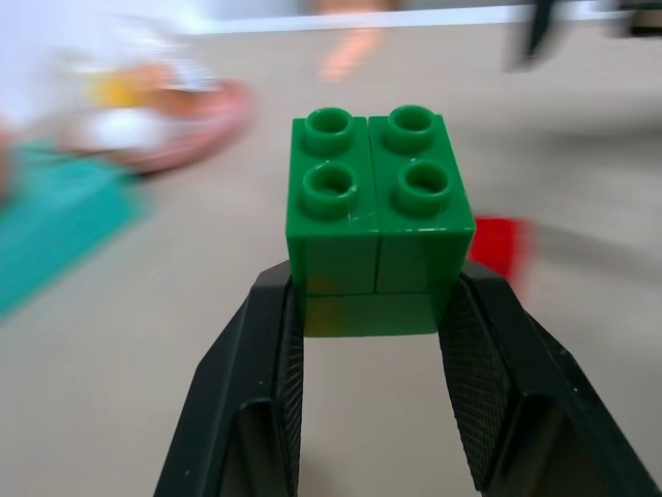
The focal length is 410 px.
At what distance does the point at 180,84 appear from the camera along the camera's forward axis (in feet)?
1.28

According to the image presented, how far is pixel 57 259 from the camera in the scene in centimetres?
28.6

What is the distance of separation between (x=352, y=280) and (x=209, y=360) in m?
0.03

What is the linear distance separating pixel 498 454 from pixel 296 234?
4.9cm

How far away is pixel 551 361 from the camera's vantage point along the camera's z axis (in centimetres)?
6.2

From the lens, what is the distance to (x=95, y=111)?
1.376ft

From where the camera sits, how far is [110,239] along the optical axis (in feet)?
1.03

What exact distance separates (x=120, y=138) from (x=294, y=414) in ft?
1.23

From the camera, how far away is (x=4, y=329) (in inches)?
10.17

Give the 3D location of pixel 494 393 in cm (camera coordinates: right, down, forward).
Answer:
(2.5, 2.2, 6.3)

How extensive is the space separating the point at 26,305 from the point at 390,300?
0.29 meters

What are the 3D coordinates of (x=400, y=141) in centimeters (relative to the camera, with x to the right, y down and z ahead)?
(1.4, -2.2, 8.1)

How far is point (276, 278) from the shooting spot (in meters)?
0.09

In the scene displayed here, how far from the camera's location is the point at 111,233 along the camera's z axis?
31.3 cm

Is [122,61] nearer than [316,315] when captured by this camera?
No

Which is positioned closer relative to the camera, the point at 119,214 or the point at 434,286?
the point at 434,286

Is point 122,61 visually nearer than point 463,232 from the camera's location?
No

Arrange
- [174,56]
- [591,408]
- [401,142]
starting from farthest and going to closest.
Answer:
[174,56]
[401,142]
[591,408]

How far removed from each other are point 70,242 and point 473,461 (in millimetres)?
308

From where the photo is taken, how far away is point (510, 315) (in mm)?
70

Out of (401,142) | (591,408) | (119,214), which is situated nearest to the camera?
(591,408)

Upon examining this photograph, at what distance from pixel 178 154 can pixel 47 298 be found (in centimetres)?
16.5

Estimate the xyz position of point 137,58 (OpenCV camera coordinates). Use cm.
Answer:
(-20.4, -20.1, 42.3)
